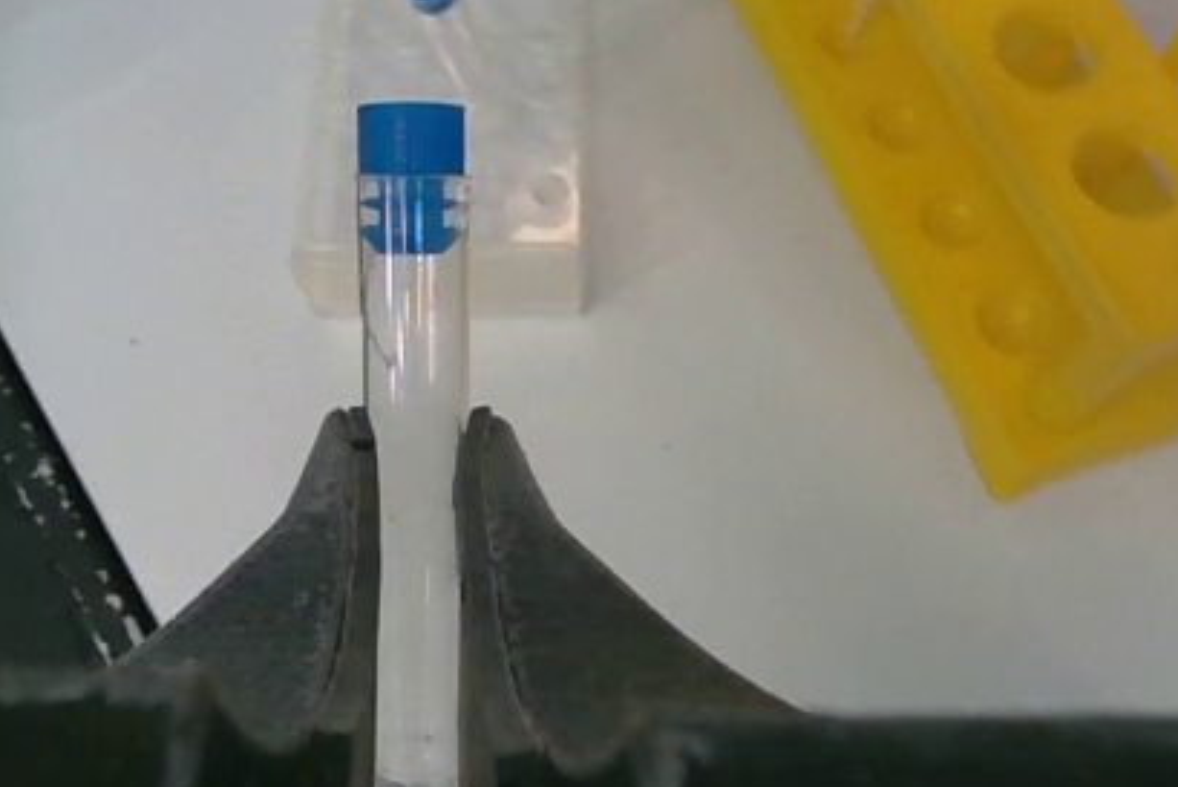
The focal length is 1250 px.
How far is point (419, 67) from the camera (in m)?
0.379
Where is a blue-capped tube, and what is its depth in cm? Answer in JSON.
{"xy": [416, 312], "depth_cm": 13.8}
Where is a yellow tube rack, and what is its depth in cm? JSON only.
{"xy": [1078, 246], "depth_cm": 24.1}
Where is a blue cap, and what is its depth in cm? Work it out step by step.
Position in the image: (407, 131)
Edge pixels: (358, 138), (465, 138)
Apparent size = 465 - 358 = 107 px
Actual size ≈ 1.2 cm
Depth = focal length * actual size / apparent size = 1250 * 1.2 / 107 = 14.0 cm
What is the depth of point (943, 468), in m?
0.316
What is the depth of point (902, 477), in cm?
31.6
